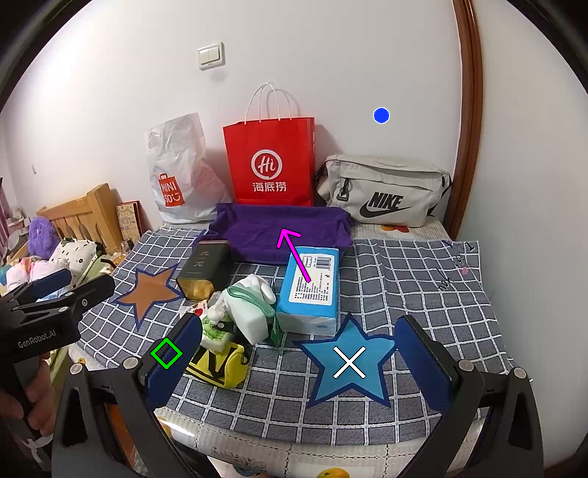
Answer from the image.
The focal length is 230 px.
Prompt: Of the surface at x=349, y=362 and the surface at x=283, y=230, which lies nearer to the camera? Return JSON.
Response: {"estimate": "surface at x=349, y=362"}

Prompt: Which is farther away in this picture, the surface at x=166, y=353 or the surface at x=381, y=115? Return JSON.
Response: {"estimate": "surface at x=381, y=115"}

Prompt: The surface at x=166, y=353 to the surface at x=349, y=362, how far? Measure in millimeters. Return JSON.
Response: {"estimate_mm": 283}

